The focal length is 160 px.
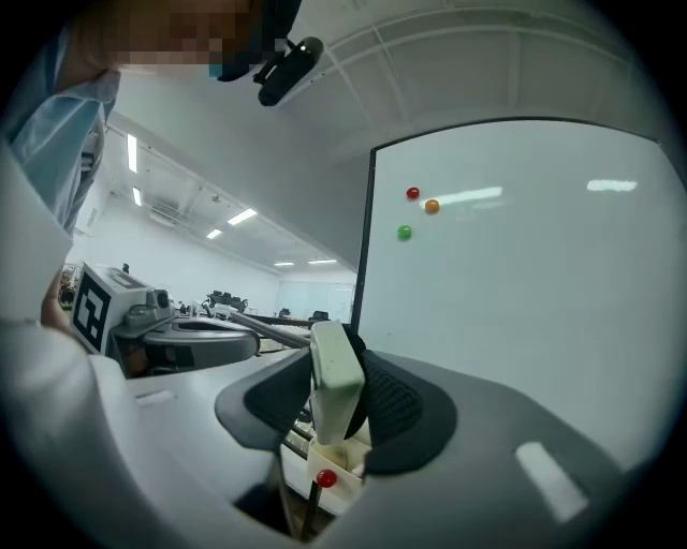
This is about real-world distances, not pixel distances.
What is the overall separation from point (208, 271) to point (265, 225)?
90.86 inches

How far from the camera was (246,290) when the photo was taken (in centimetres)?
480.1

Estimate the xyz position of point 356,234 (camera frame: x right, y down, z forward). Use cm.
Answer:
(26.3, -74.8, 311.0)

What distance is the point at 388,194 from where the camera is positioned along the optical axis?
377 mm

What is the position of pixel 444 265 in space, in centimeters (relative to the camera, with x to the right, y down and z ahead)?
(18.2, -1.3, 26.4)

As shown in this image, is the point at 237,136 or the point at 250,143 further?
the point at 250,143

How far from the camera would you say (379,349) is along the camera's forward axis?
288mm

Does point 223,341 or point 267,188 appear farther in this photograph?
point 267,188

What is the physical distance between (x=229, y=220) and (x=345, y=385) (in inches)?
161.85

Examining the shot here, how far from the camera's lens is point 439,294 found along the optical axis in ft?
0.844

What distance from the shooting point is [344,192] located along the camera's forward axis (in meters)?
2.628

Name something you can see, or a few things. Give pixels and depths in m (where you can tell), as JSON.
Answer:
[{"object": "box", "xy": [337, 466]}, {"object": "eraser", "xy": [335, 375], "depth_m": 0.091}]

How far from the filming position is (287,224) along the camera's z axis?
6.395 feet

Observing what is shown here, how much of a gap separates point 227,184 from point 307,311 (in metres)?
4.392

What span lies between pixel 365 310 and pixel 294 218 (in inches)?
76.83

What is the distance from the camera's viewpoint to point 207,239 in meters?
4.004

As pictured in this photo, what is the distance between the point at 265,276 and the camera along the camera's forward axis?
5278mm

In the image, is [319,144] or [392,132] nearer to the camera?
[392,132]
